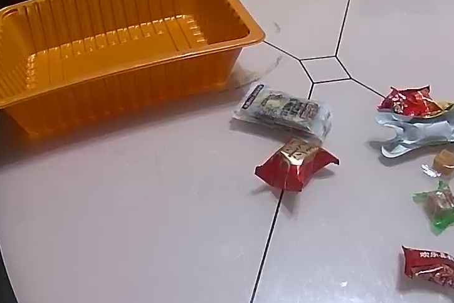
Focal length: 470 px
Q: How long is the dark red candy at column 297, row 160 in actual size? Give it in millimeters. No need to be exact.
A: 54 mm
Q: Which one is closer to the lens, the dark red candy at column 297, row 160 or the orange tray, in this image?
A: the dark red candy
Q: Would you mind estimating how wide the dark red candy at column 297, row 160 is? Give it in millimeters. No need to be exact.
A: 35 mm
